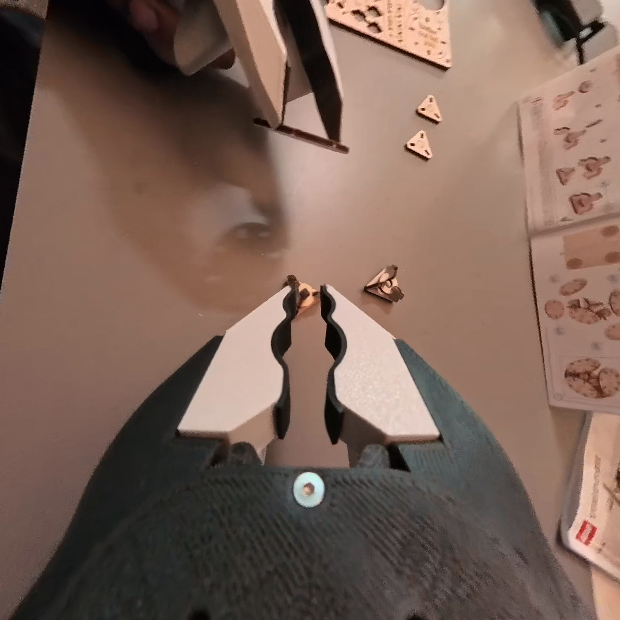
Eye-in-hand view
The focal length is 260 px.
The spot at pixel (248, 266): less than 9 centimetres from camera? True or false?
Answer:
False.
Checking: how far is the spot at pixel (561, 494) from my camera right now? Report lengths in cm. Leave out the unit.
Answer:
25.8
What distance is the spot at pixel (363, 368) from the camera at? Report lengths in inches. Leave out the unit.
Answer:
3.2
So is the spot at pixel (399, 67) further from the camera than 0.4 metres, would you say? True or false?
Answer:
False.
